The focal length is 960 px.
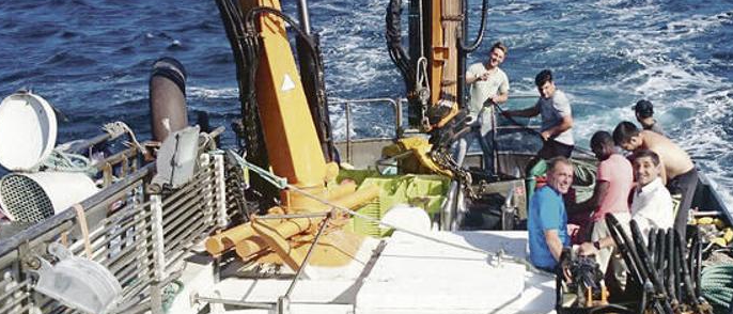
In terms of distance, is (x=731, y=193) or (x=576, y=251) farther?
(x=731, y=193)

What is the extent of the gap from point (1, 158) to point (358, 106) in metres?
14.5

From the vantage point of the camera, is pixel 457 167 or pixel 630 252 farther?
pixel 457 167

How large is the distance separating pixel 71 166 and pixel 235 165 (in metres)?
1.28

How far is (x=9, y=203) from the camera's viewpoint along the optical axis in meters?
6.89

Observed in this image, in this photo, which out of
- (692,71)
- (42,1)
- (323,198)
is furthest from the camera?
(42,1)

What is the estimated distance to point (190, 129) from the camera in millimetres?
6763

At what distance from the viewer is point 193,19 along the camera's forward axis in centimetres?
4160

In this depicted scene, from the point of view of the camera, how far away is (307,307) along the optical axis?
22.7 ft

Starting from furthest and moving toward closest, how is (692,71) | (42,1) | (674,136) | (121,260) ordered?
(42,1), (692,71), (674,136), (121,260)

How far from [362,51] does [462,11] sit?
15.6 metres

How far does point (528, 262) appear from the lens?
7258mm

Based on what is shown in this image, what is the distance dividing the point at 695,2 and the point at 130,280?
109ft

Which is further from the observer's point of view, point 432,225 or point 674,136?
point 674,136

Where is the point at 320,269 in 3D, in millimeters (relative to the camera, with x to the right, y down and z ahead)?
(-346, 855, 7330)

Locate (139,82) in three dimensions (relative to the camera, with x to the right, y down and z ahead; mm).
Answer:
(-6445, -2116, 28558)

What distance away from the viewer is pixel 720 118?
2063 centimetres

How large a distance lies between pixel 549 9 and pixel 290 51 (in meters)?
28.1

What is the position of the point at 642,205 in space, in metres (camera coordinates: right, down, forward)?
(2.11, 0.37, 7.15)

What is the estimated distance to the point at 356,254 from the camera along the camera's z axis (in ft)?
24.7

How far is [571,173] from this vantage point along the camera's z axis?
7051 mm

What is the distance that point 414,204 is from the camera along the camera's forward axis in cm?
949

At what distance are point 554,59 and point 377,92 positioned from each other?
6.30 meters
